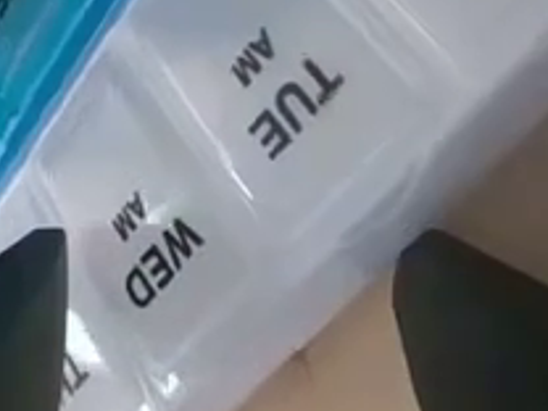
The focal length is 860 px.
### Do you think the spot at pixel (467,388) or the spot at pixel (227,296) is closer to the camera?
the spot at pixel (467,388)

### Which is closest to the camera between the spot at pixel (530,333) and the spot at pixel (488,227)?
the spot at pixel (530,333)

### Camera distance of the spot at pixel (420,372)? A rough figure will do.
10cm

### How far is the spot at pixel (530,183) from where the picture was taken? A rough figure will do.
12cm

### Can you estimate how far the spot at pixel (277,217) is from the spot at pixel (488,227)? A rough figure will do.
3cm

### Please tell me the depth of the spot at pixel (277,217) as seen from the camera. A rough figure will do.
11cm

### How far off is the spot at pixel (530,183) from the spot at pixel (420,372)? A rough figure will do.
3cm

### how far away is the spot at pixel (530,333) from the spot at pixel (227,296)
A rough figure will do.
4cm

